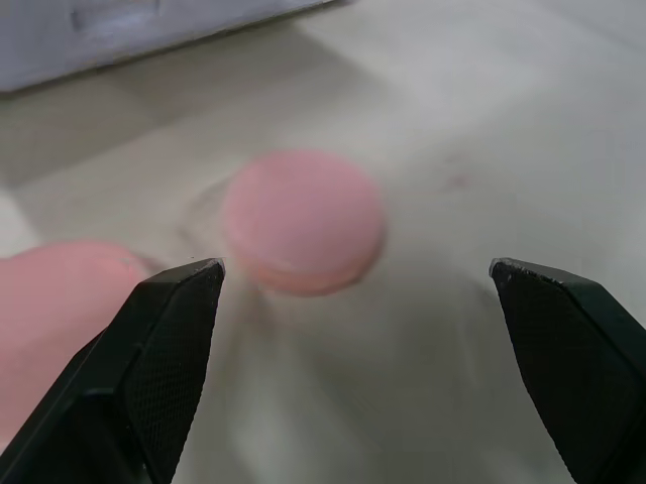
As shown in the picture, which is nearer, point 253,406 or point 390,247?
point 253,406

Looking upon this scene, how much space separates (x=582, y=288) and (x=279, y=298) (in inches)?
3.07

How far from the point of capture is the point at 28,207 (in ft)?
0.44

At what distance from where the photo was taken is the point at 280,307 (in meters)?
0.12

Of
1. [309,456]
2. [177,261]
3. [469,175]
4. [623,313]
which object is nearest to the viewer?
[623,313]

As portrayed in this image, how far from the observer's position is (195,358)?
0.261 ft

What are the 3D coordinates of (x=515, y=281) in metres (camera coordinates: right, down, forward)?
(0.044, 0.010, 0.091)

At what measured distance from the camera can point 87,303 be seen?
103mm

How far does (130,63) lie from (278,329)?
0.517 ft

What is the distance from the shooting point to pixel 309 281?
12.4 centimetres

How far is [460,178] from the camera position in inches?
6.47

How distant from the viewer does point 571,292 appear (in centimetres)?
7.1

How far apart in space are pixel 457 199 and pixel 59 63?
0.17 m

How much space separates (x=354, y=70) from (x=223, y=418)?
0.18m

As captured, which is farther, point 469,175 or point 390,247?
point 469,175

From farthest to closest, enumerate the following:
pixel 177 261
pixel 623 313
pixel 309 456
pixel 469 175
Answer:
pixel 469 175 → pixel 177 261 → pixel 309 456 → pixel 623 313

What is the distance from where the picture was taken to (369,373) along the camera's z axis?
0.11 meters

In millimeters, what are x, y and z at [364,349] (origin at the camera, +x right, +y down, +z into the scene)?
(12, 31, 114)

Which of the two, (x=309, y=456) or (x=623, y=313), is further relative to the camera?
(x=309, y=456)

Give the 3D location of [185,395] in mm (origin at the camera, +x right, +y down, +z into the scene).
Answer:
(-25, 29, 73)

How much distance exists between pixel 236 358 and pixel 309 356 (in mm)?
20

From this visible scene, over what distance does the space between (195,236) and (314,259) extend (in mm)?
40

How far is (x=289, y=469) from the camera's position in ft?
0.31
